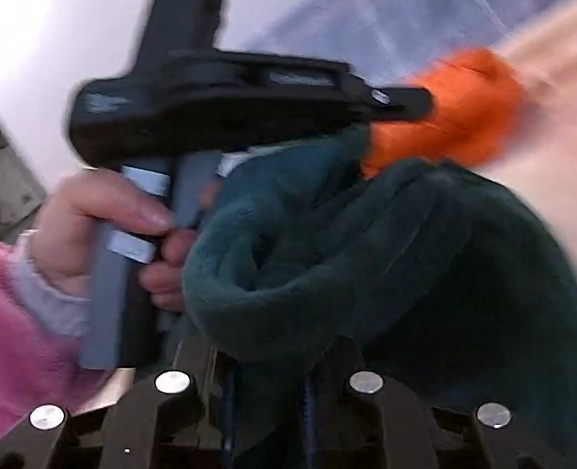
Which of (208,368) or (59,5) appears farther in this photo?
(59,5)

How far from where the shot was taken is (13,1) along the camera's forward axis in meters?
1.485

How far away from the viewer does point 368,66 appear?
43.12 inches

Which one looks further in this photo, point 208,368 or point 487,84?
point 487,84

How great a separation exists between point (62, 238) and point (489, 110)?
16.61 inches

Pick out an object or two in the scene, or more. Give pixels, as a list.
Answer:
- green sweater [413,271]

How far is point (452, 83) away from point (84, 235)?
41.1 cm

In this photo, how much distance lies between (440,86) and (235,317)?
447mm

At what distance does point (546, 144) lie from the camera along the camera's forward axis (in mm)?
361

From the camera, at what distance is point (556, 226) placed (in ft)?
0.913

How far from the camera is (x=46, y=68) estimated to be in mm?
1638

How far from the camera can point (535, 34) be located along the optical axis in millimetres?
582

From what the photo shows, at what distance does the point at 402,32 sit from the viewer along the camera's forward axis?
3.391 ft

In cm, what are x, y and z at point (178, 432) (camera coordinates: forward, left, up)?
(7.2, 2.1, -3.8)

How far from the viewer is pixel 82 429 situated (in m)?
0.070

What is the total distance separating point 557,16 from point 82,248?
794 mm

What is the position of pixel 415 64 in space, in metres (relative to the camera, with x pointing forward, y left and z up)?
(1.025, -0.347, 0.453)

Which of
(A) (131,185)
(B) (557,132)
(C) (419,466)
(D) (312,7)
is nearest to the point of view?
(C) (419,466)
